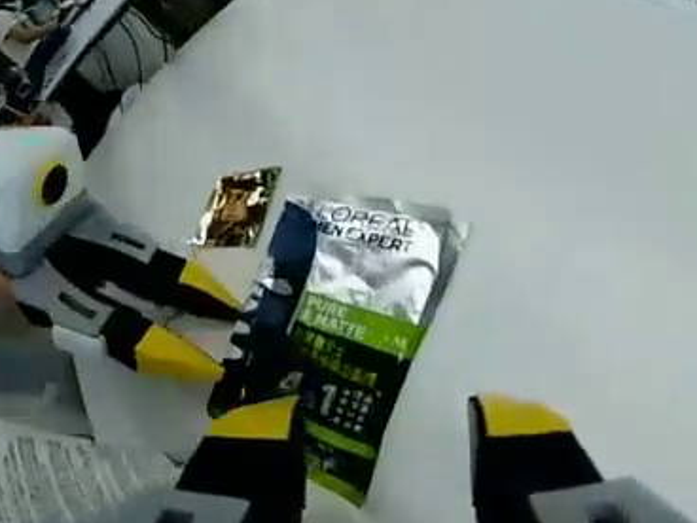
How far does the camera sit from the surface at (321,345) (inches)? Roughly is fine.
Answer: 8 in
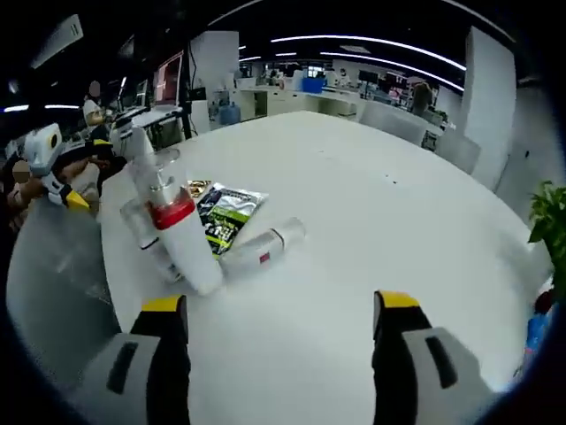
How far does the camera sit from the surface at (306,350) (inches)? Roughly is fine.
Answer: 6 in
